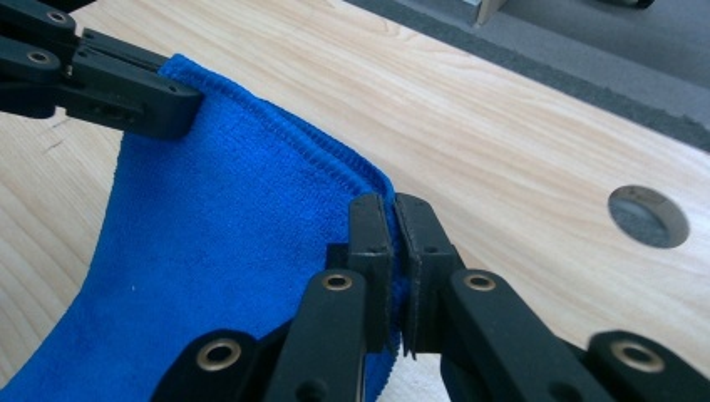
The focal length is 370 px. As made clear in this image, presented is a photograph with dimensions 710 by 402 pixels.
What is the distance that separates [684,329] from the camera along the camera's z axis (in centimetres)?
20.5

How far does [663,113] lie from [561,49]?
1.232 ft

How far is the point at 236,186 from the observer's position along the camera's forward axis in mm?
119

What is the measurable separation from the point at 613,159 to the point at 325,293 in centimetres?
29.1

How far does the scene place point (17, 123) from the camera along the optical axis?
29.6 cm

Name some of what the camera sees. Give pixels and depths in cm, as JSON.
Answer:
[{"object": "hem", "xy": [308, 154], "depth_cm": 10.4}]

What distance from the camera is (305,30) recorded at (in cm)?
36.2

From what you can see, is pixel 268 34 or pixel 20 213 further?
pixel 268 34

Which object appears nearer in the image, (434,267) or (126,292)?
(434,267)

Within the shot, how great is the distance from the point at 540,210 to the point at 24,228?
349mm

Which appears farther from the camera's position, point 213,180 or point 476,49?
point 476,49

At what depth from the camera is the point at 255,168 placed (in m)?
0.115

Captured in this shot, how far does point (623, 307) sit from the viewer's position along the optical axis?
0.212 metres

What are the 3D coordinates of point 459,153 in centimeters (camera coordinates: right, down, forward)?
(8.0, -3.6, 27.6)

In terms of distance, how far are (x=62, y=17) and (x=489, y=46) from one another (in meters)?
1.364

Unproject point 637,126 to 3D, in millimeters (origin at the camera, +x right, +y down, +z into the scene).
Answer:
(227, -59, 290)

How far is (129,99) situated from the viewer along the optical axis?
0.125 metres

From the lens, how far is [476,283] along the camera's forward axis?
70 millimetres
